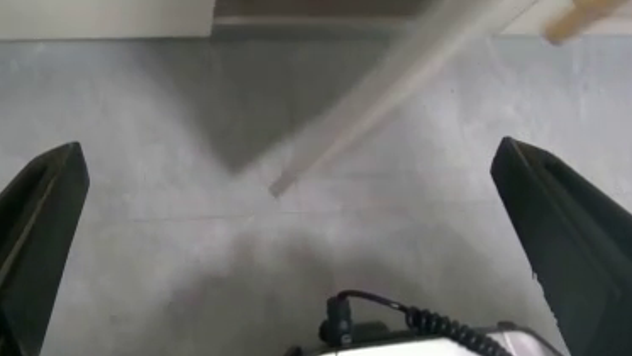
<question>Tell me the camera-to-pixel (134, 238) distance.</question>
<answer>Roughly 73.6 cm from the viewpoint.</answer>
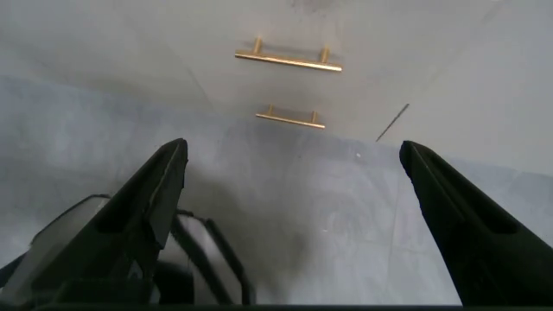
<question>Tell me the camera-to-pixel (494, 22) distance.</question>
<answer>Roughly 24.2 cm from the viewpoint.</answer>
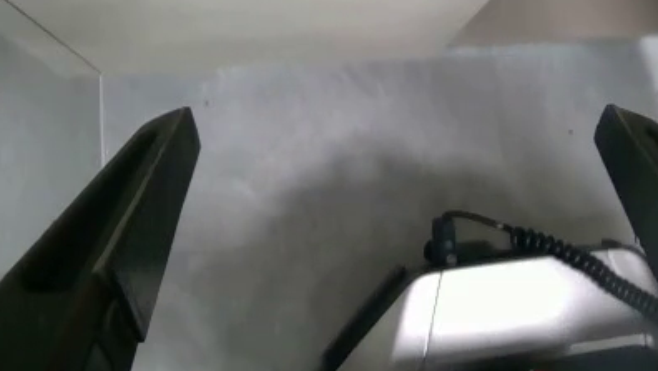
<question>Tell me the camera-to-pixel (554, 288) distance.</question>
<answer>Roughly 54.5 cm from the viewpoint.</answer>
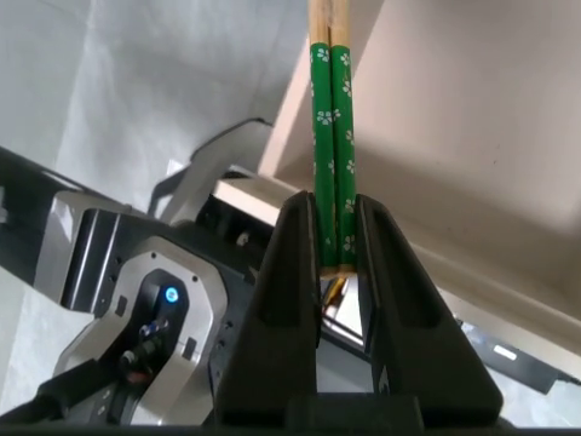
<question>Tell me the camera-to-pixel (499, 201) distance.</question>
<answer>Roughly 45.9 cm from the viewpoint.</answer>
